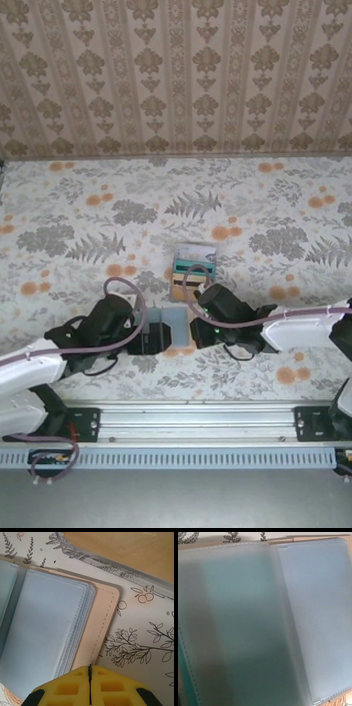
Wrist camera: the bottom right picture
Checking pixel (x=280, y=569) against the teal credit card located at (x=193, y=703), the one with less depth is the teal credit card located at (x=193, y=703).
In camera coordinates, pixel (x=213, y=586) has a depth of 0.11 meters.
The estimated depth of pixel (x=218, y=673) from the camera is 0.11 meters.
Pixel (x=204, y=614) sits 0.11 meters from the camera.
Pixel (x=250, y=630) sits 0.11 meters from the camera.
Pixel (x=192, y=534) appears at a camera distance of 0.11 meters.
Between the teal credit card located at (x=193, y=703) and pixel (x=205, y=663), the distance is 0.02 meters.
